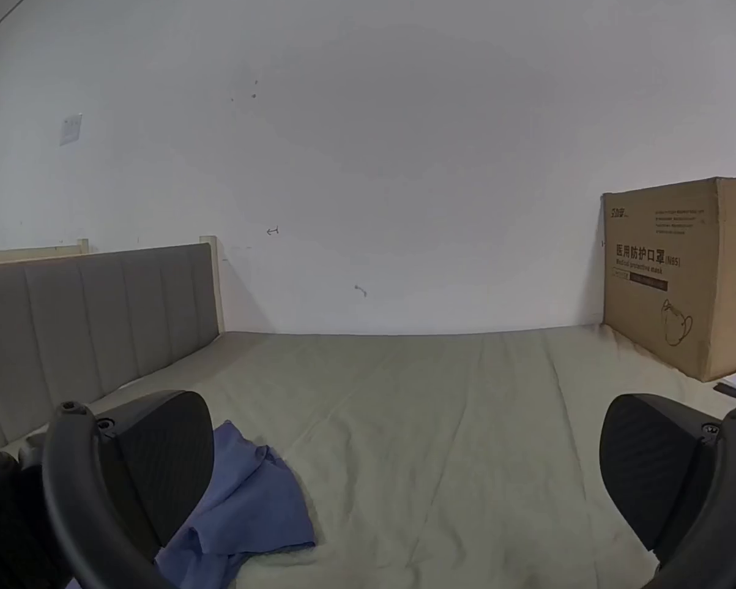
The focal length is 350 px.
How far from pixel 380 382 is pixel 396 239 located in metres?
0.548

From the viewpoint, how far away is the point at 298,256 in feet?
4.248

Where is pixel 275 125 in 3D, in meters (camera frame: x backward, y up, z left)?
(-1.211, 0.638, 0.375)

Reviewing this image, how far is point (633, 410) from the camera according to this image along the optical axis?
7.0 centimetres

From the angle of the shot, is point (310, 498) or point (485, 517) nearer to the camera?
point (485, 517)

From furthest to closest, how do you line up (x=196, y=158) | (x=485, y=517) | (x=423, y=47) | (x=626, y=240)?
1. (x=196, y=158)
2. (x=423, y=47)
3. (x=626, y=240)
4. (x=485, y=517)

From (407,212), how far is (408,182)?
4.17 inches

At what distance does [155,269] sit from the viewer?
0.971 m

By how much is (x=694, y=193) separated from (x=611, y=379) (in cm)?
51.0

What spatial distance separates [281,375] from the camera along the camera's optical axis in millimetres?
947

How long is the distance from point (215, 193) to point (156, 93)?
633 mm

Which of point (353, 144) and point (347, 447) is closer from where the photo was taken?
point (347, 447)

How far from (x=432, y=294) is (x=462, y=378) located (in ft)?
1.432

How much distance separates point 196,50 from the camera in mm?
1197

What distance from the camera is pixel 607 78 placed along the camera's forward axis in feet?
3.162

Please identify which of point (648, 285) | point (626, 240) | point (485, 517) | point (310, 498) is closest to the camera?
point (485, 517)

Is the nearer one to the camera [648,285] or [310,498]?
[310,498]

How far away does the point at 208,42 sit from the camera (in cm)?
118.2

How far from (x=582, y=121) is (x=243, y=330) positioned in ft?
5.202

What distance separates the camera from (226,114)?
1232 millimetres

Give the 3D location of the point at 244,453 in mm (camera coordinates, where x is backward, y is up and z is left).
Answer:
(-534, -272, 208)

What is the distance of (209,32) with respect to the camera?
1172 millimetres

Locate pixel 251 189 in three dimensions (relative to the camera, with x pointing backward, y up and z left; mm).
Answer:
(-1274, 393, 466)
